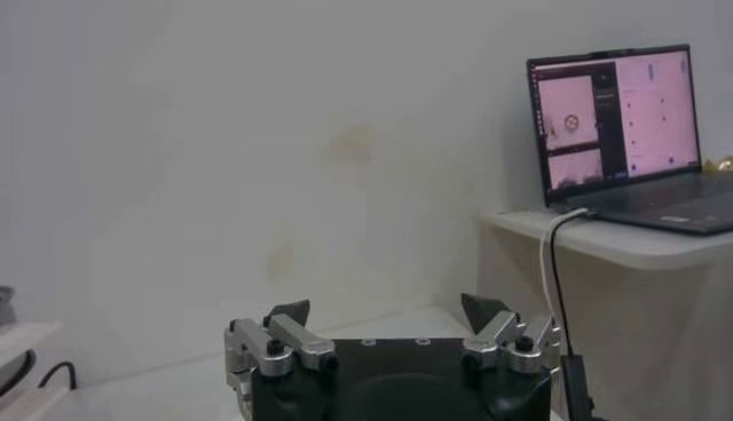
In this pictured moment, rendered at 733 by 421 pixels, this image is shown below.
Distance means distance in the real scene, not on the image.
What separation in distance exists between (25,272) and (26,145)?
0.648 feet

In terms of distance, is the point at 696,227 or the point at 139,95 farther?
the point at 139,95

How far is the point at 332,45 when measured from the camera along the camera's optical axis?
0.649 m

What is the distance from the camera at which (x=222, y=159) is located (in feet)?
2.067

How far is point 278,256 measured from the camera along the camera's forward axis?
2.190 ft

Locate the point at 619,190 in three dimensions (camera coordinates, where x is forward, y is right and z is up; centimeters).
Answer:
(66.8, 44.6, 4.8)

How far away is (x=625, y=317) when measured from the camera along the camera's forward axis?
82.1 centimetres

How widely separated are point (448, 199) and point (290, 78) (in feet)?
1.186

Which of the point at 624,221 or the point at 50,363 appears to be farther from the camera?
the point at 50,363

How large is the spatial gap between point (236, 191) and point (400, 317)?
1.221 ft

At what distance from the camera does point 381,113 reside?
681 millimetres

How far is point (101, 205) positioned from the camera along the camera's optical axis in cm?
59.8

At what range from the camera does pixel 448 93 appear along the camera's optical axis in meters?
0.705

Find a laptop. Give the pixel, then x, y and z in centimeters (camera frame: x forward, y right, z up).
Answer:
(624, 137), at (69.5, 47.5, 14.8)

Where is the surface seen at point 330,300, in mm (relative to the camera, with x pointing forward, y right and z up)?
(696, -72, -152)

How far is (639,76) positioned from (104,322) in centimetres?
104.5

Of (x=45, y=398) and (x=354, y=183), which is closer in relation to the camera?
(x=45, y=398)

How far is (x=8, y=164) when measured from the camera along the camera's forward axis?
1.854 ft
